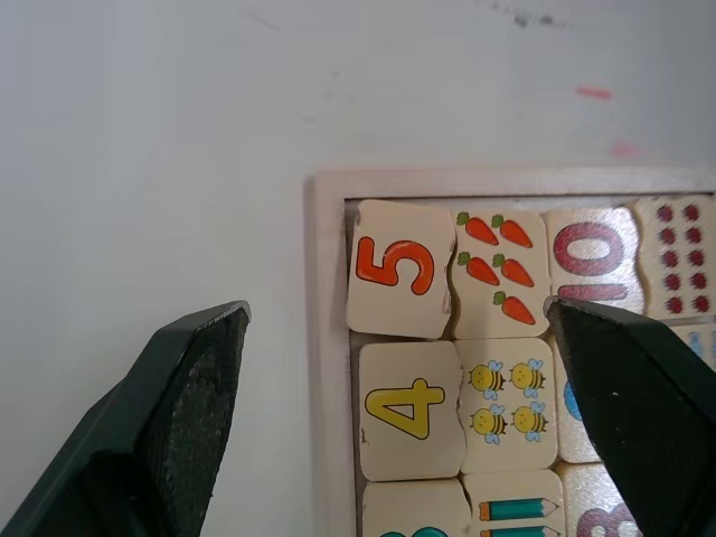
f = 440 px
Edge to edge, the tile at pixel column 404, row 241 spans 3 centimeters.
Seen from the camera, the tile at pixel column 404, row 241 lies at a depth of 12 centimeters.
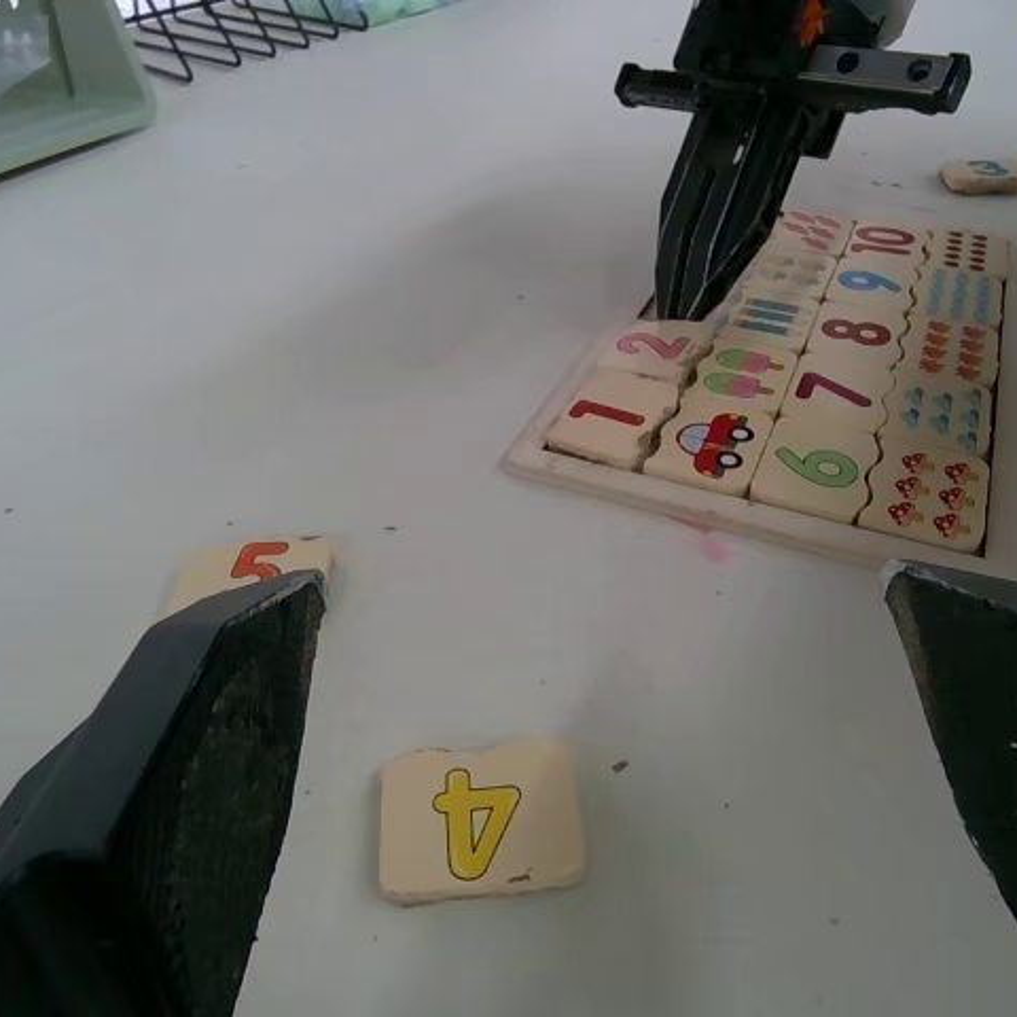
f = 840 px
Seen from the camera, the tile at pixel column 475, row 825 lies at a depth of 14 centimeters.
